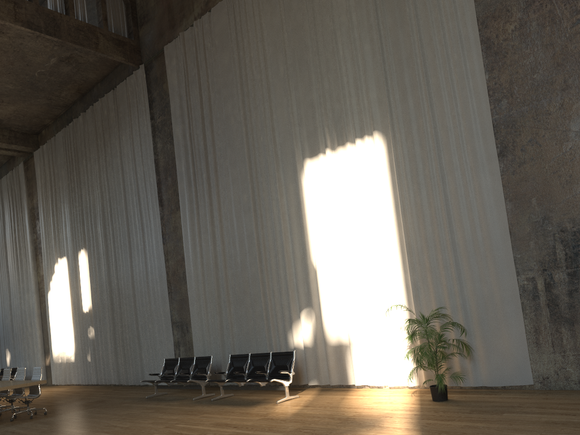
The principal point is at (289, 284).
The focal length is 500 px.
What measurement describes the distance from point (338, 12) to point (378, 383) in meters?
6.66

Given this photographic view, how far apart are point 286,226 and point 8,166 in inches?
640

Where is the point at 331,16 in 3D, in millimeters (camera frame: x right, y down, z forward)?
(752, -4919, 9113)

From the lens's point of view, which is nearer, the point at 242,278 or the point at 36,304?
the point at 242,278

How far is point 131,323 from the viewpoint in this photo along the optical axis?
14.1 m

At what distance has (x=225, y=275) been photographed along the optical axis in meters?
11.3

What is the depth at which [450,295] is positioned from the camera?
7.73m

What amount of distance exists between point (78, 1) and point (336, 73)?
824 cm

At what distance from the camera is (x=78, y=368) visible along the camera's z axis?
1658 centimetres

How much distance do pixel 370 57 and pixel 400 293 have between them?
412 cm

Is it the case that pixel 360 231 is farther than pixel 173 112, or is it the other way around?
pixel 173 112

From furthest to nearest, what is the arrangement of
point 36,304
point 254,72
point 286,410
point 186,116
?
point 36,304 → point 186,116 → point 254,72 → point 286,410

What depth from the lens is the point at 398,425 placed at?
5946 mm

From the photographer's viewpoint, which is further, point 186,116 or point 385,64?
point 186,116

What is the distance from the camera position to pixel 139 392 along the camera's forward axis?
41.6 ft

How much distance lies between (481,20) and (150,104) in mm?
9017

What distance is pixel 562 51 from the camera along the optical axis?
6757 millimetres

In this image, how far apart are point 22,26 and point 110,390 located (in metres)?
9.38

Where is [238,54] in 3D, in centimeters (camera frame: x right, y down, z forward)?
(-112, -503, 1086)

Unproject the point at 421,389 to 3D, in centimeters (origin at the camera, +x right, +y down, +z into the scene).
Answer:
(218, 174, 826)

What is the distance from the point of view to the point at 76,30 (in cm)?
1243

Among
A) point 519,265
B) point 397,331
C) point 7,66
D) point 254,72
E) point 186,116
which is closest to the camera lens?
point 519,265

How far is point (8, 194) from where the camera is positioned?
20.4 meters
